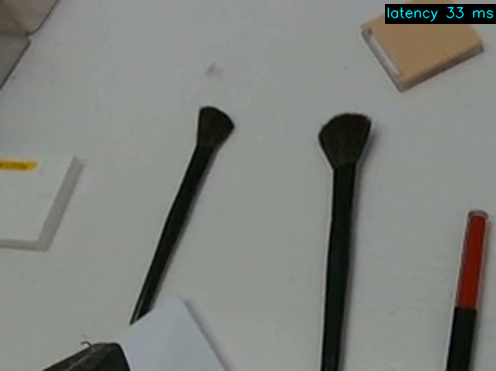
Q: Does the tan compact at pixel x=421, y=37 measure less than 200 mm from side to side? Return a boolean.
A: True
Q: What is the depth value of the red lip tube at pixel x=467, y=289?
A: 414 mm
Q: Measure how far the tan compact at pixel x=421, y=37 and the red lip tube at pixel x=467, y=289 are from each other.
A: 203 mm
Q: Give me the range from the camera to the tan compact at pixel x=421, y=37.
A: 514 mm
